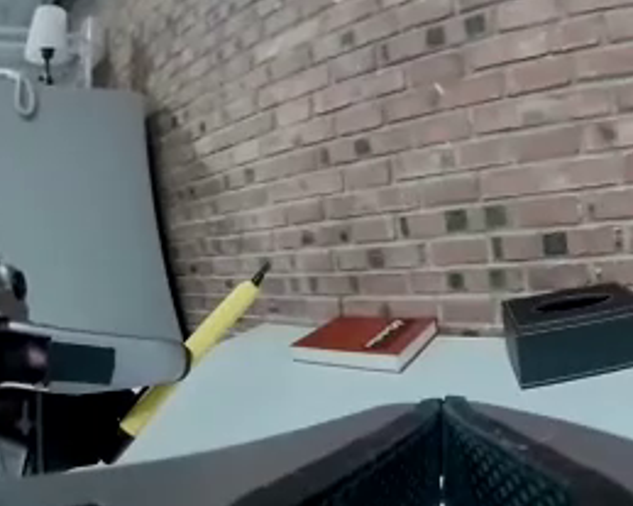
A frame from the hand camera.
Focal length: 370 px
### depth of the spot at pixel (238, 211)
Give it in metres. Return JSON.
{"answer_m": 1.030}

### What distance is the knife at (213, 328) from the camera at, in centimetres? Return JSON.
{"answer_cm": 24.8}

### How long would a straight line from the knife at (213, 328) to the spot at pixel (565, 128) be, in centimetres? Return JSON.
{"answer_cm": 55.6}

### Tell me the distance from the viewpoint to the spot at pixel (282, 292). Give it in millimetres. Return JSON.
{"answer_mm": 979}

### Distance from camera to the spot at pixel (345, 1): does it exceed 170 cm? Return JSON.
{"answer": false}

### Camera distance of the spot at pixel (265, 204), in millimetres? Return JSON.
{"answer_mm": 953}

